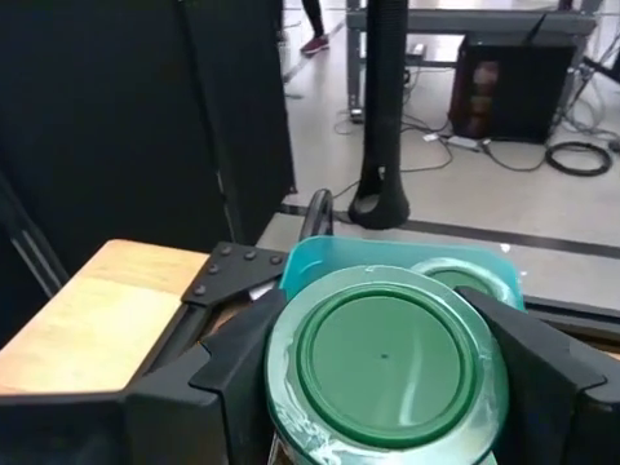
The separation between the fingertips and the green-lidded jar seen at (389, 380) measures 0.04m.
